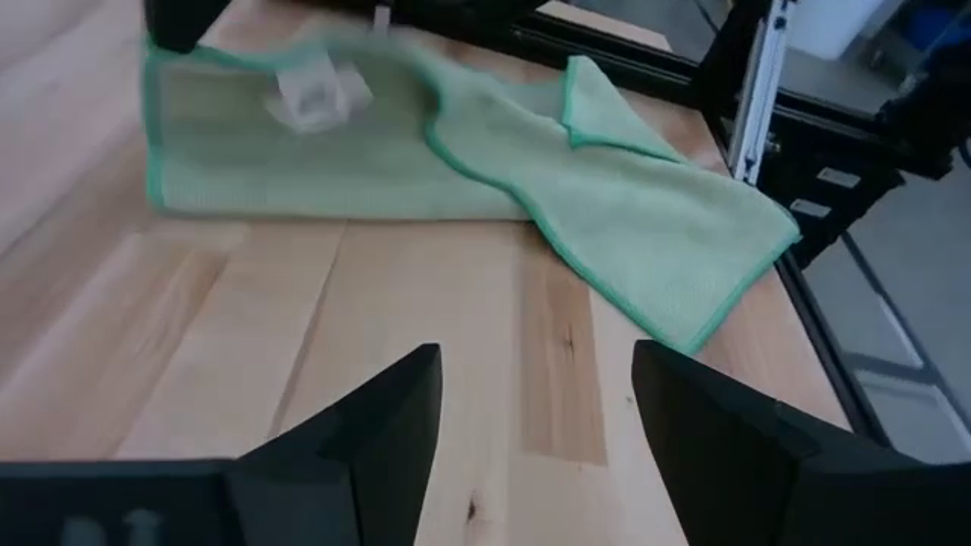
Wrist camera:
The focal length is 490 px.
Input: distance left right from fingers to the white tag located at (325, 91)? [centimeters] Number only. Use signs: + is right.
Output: -10.8
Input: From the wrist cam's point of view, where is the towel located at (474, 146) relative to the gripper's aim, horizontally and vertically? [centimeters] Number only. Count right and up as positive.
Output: [-2.1, 2.8]
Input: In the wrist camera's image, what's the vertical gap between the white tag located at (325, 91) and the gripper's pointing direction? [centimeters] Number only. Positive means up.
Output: 6.0
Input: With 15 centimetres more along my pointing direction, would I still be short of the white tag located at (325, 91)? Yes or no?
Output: Yes.
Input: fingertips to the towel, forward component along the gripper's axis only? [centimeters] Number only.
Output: 21.9
